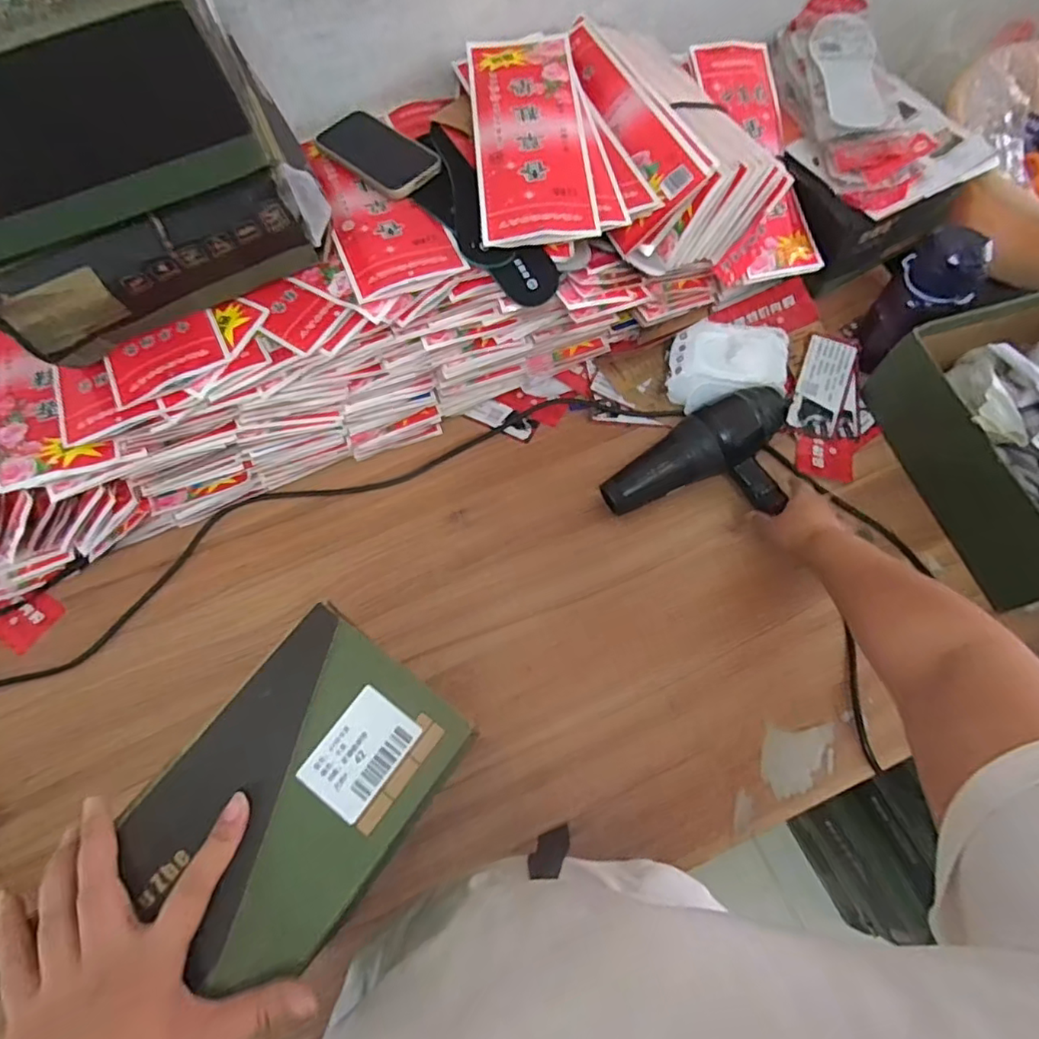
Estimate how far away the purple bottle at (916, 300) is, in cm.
72.3
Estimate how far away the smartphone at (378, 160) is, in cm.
67.7
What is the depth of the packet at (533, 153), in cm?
65.0
